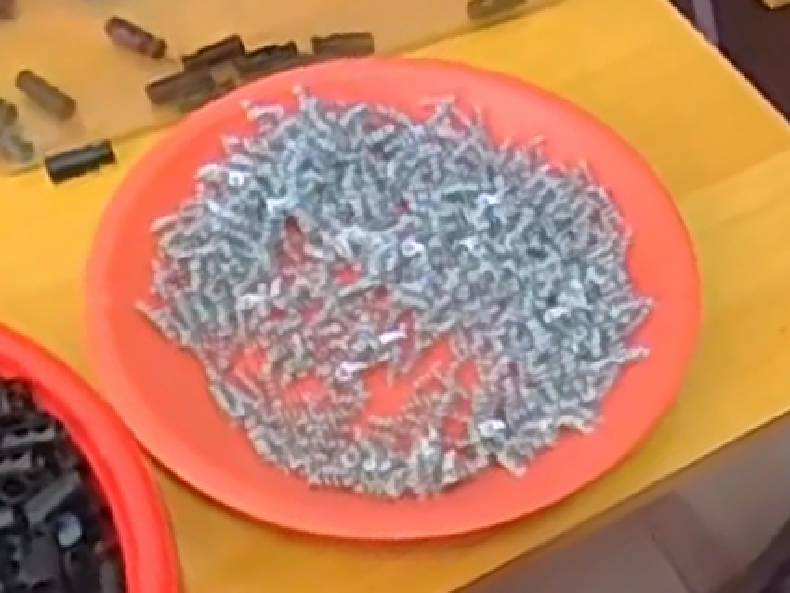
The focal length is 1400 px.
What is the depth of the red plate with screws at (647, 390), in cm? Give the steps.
Opposite edges: (82, 298), (702, 298)
Physical size ~ 20.8 cm
Size in the image = 702 - 82 = 620 px
Distance from the camera = focal length * physical size / size in the image = 1400 * 20.8 / 620 = 47.0 cm
